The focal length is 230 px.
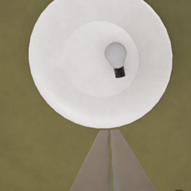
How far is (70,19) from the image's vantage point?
9.65 inches

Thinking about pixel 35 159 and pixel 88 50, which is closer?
pixel 88 50

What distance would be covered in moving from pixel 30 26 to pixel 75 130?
0.14 m

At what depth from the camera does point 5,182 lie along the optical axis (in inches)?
13.94

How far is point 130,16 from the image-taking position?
0.764ft

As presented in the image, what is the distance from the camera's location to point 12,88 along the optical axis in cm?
29.6

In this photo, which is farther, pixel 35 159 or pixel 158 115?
pixel 35 159

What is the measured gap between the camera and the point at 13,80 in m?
0.29

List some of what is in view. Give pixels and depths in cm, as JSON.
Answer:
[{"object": "plate", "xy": [84, 66], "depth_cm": 26.7}, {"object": "bulb", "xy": [116, 58], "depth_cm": 23.5}]

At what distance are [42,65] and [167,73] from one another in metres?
0.14

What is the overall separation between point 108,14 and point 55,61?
7.9 centimetres

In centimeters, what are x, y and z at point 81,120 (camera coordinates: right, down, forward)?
(-1.6, 2.9, 27.6)

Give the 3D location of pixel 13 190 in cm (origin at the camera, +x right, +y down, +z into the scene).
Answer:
(-12.4, 14.3, 35.7)

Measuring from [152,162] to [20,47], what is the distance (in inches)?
8.55

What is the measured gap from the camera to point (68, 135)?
1.011ft

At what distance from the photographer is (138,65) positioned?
0.842 ft

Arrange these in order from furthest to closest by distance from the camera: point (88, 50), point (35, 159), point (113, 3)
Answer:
1. point (35, 159)
2. point (88, 50)
3. point (113, 3)

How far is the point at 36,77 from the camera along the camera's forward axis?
0.27 metres
